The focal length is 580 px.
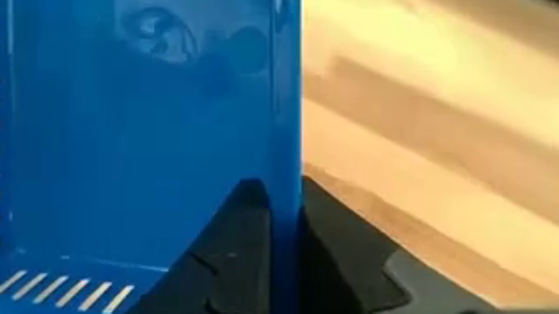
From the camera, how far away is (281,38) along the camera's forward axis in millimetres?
89

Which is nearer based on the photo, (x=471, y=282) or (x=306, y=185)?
(x=306, y=185)

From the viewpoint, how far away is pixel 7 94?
17.3 centimetres

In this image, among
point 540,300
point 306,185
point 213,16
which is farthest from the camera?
point 540,300

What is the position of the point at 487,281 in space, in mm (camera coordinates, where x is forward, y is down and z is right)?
(270, 54, 90)

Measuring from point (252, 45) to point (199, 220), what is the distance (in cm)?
5.2

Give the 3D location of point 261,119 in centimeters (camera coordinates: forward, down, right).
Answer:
(16.0, -1.1, -0.5)

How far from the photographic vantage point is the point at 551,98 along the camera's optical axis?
0.926 ft

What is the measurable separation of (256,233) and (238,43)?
9.0 cm

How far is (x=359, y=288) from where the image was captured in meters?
0.067

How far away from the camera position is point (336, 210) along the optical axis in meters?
0.091

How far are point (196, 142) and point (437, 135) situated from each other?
0.150m

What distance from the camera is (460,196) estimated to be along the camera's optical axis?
275 millimetres

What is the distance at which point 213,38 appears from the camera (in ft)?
0.528

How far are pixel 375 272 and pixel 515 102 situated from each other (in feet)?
0.776

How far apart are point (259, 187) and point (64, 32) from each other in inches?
3.95

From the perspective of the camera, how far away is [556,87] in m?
0.283

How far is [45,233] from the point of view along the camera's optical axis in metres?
0.177

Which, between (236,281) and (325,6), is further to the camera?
(325,6)

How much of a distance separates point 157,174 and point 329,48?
14.5cm

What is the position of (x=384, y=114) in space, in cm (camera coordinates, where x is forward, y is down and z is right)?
(28.1, -2.1, 4.9)

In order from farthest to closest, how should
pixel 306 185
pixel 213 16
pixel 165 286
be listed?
pixel 213 16
pixel 306 185
pixel 165 286

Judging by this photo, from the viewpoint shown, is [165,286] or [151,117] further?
[151,117]
